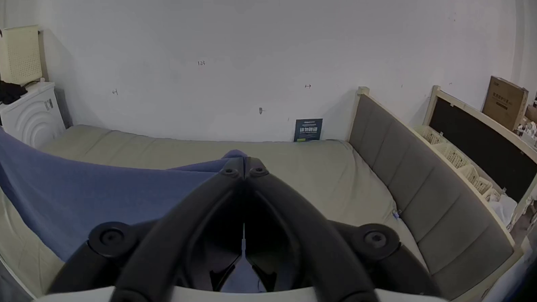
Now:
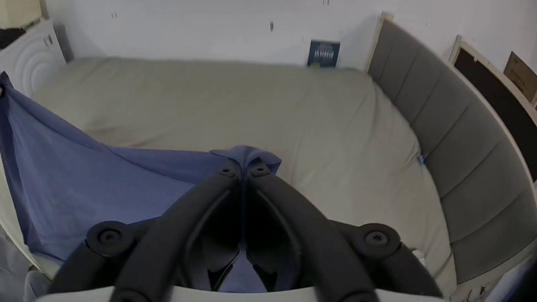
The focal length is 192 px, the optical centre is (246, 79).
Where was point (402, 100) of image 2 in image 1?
[378, 166]
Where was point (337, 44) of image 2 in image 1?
[320, 120]
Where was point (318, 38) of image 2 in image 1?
[302, 118]
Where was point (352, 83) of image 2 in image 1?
[334, 154]
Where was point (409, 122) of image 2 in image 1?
[385, 183]
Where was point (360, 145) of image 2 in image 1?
[342, 211]
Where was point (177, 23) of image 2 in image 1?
[175, 106]
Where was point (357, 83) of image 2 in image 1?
[339, 152]
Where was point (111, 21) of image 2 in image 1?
[112, 97]
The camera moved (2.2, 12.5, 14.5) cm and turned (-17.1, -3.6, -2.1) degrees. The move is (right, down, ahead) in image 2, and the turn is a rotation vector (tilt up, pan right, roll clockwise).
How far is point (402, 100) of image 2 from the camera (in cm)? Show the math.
In image 1: (378, 166)
Lens distortion: too large to triangulate
Depth ≈ 62.2 cm
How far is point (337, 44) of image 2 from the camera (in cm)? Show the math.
In image 1: (320, 120)
Lens distortion: too large to triangulate
Depth ≈ 99.4 cm
